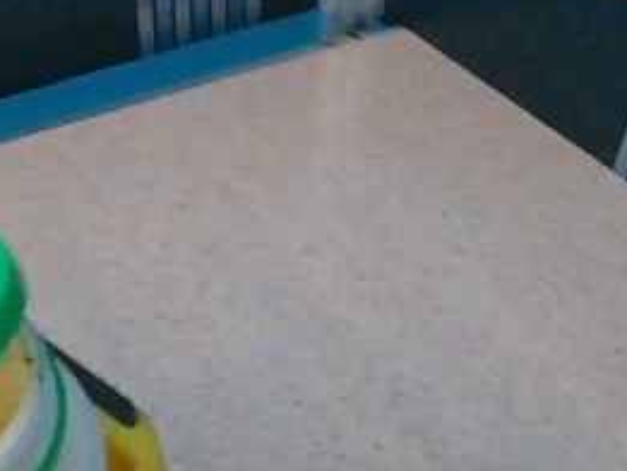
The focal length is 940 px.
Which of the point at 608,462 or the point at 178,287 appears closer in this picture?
the point at 608,462

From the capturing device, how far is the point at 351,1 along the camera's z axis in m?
0.913

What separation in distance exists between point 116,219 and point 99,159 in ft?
0.247

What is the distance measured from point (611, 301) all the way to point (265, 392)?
9.22 inches

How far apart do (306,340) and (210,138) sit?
0.224m

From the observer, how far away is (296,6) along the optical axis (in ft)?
2.990

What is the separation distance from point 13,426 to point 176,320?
1.544 ft

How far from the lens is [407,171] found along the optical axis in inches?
28.32

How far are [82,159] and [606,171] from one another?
0.393 metres

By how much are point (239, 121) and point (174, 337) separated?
24.2 cm

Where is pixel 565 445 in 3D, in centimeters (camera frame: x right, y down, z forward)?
(13.4, 11.4, 53.7)

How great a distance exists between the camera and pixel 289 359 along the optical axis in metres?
0.568

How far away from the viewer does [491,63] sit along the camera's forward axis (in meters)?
0.810

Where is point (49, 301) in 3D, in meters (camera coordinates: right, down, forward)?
(-0.170, 0.042, 0.588)

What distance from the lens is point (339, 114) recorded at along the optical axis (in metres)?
0.771

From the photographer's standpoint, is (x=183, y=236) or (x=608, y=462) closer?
(x=608, y=462)

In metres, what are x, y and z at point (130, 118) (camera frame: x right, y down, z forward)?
(-0.149, -0.095, 0.751)

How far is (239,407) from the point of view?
537mm

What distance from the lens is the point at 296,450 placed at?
0.519 meters

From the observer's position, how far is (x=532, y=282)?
2.085ft
